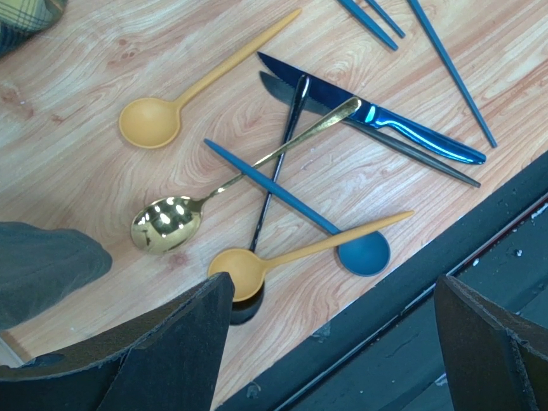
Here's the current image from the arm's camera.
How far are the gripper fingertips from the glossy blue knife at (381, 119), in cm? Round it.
around 24 centimetres
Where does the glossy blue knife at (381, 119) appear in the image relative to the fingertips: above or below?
above
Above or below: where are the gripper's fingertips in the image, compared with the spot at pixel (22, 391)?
above
